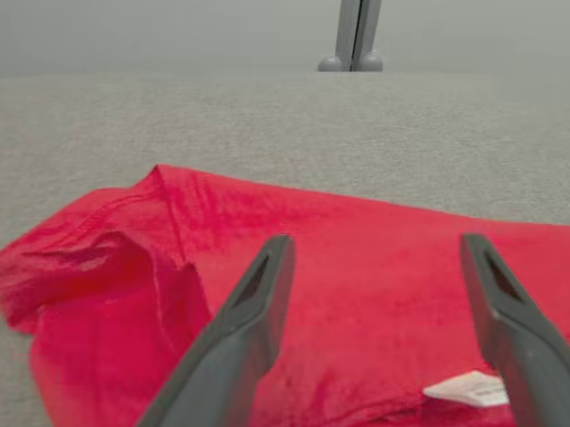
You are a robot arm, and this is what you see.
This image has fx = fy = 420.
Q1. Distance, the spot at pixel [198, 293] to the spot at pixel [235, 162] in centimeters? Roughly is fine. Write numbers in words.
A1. ten centimetres

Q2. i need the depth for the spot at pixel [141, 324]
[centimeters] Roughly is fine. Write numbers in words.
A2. nineteen centimetres

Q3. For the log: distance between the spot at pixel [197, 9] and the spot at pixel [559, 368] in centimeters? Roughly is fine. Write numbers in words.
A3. sixty-three centimetres

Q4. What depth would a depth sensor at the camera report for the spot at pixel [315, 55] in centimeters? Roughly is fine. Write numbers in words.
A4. sixty-six centimetres

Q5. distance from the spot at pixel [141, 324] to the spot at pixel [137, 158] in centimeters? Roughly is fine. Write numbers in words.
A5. twelve centimetres

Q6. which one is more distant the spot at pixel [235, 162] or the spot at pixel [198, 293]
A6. the spot at pixel [235, 162]

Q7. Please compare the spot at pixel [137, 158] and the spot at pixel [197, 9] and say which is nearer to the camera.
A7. the spot at pixel [137, 158]

